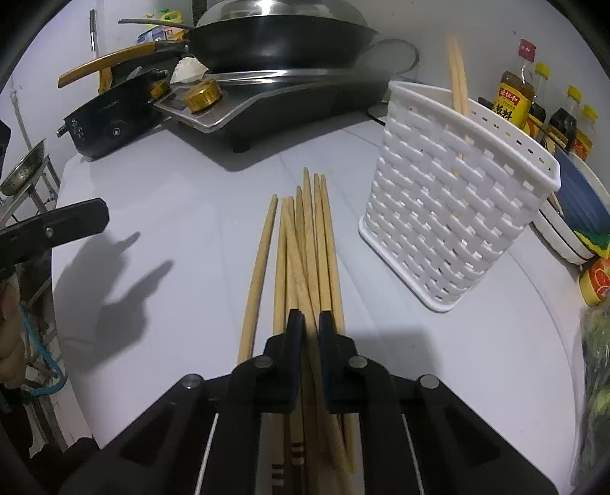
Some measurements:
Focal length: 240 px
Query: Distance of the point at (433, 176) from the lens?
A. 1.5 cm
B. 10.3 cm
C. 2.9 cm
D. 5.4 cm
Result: B
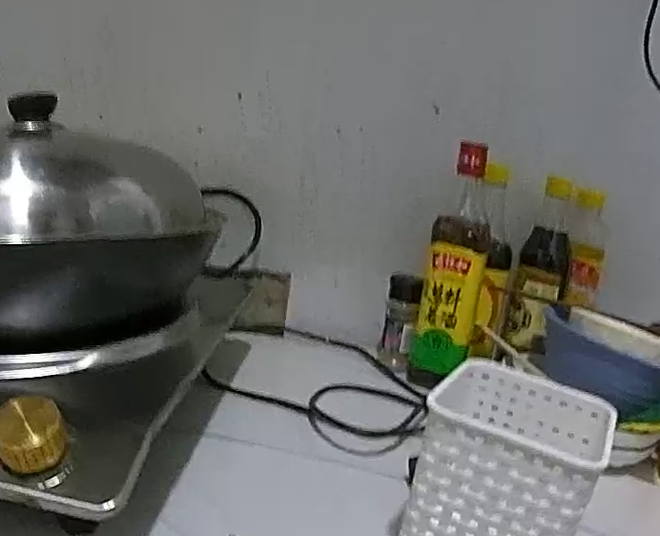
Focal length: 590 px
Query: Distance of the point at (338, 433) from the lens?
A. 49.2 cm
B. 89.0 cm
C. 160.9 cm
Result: A
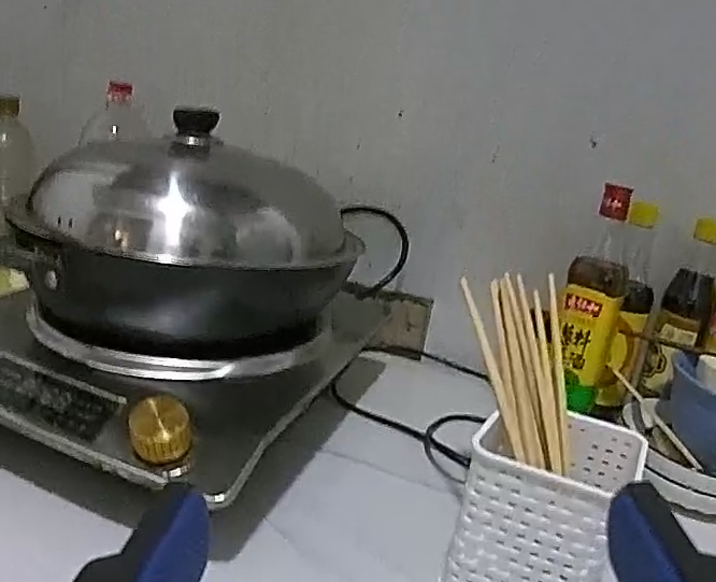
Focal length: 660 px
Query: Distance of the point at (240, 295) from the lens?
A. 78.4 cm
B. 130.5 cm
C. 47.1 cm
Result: C
